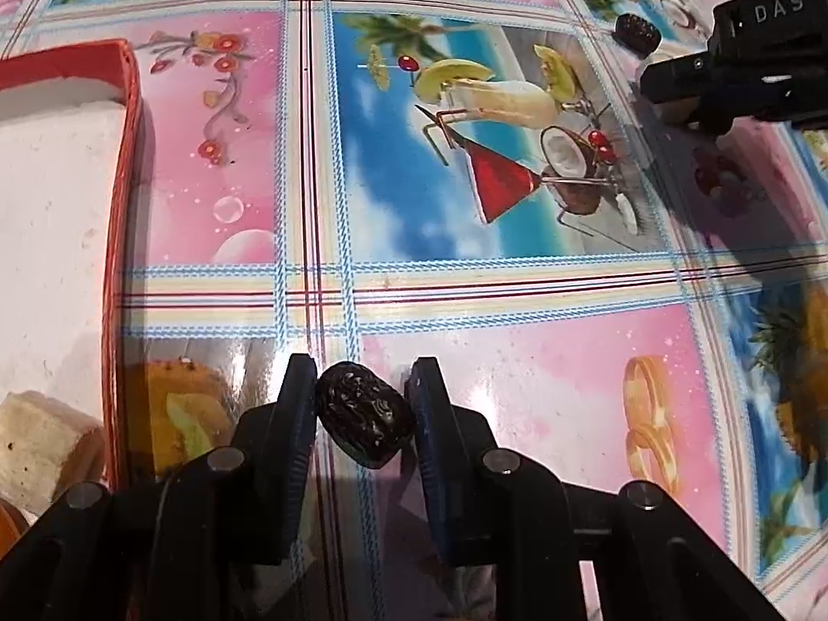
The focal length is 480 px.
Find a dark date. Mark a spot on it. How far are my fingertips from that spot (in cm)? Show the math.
Where the fingertips would meet: pixel (362, 369), depth ≈ 13.1 cm
Dark date: pixel (362, 412), depth ≈ 11.0 cm
Ahead = object depth - fingertip depth = 11.0 - 13.1 = -2.1 cm
Right of the fingertips ≈ 0.0 cm
Down from the fingertips ≈ 0.5 cm
Straight-line distance = √(ahead² + right² + down²) = √((-2.1)² + 0.0² + 0.5²) = 2.2 cm
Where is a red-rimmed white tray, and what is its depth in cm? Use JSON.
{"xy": [21, 148], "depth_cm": 14.4}
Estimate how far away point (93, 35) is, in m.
0.179
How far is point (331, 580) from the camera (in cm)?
10.5
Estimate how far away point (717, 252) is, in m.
0.167
